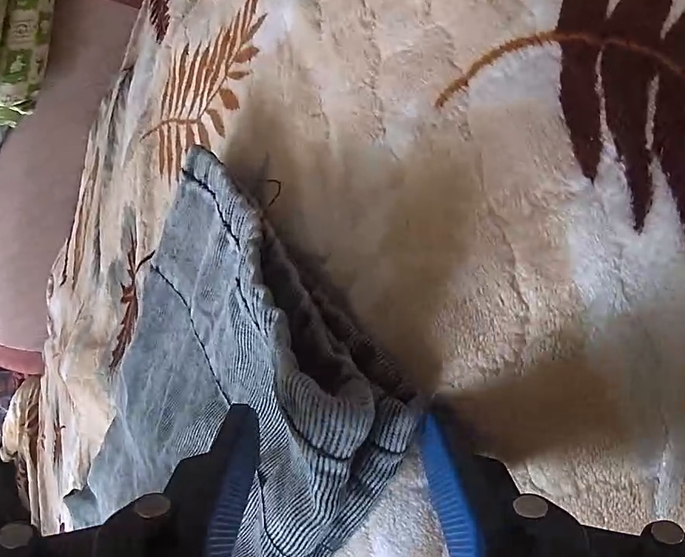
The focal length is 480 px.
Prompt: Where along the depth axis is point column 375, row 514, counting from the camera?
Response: 129mm

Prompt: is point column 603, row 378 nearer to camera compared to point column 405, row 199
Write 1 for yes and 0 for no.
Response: 1

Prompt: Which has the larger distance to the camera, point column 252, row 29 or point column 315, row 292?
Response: Point column 252, row 29

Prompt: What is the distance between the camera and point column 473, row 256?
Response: 113mm

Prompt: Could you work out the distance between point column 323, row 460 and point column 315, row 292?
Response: 57mm

